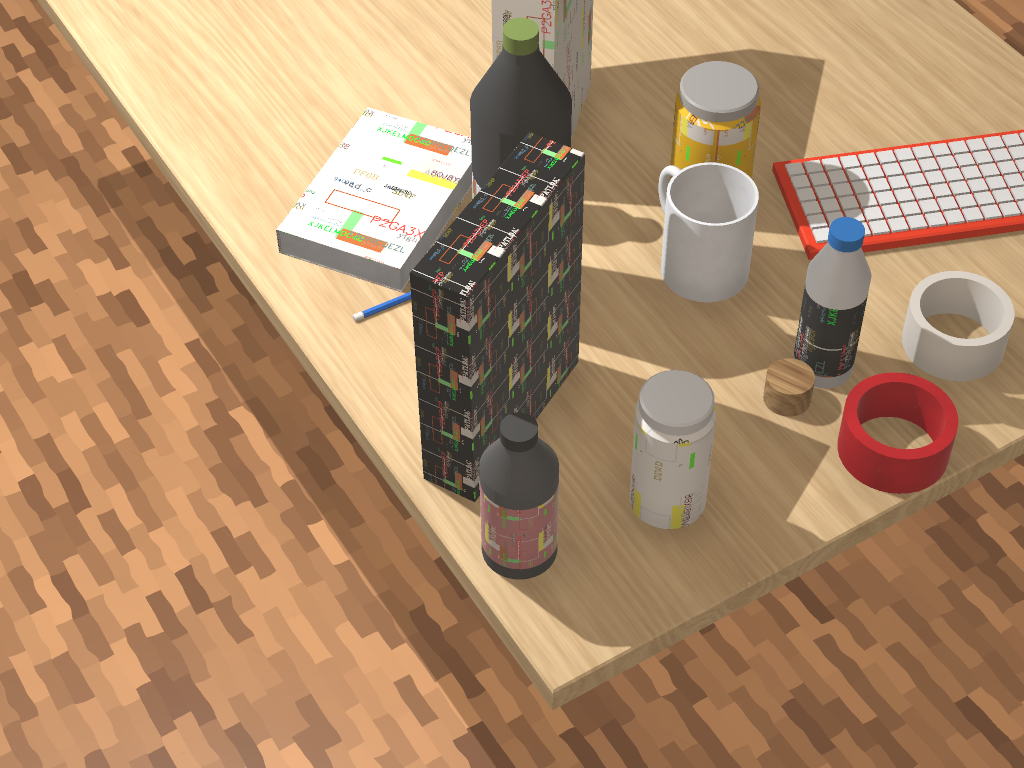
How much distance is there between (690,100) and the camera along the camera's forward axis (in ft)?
5.708

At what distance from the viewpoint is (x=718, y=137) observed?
68.86 inches

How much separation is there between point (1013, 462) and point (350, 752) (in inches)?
38.64

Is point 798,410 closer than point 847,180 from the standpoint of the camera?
Yes

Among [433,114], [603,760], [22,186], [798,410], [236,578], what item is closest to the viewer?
[798,410]

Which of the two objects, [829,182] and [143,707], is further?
[143,707]

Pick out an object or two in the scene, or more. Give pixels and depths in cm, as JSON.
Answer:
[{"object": "bottle", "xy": [519, 500], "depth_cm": 148.1}]

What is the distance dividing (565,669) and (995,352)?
505 mm

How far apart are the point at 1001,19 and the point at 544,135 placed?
5.948 ft

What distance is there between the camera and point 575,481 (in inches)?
64.24

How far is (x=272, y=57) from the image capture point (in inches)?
79.17

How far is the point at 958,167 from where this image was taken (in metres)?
1.871

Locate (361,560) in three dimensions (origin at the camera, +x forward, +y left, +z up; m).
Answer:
(2.437, 0.196, -0.230)

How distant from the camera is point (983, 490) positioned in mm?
2506

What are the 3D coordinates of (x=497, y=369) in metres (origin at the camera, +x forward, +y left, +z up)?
(1.539, 0.012, 0.012)

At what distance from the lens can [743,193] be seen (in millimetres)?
1752

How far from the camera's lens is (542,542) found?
1534 millimetres

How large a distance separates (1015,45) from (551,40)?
163.4 centimetres
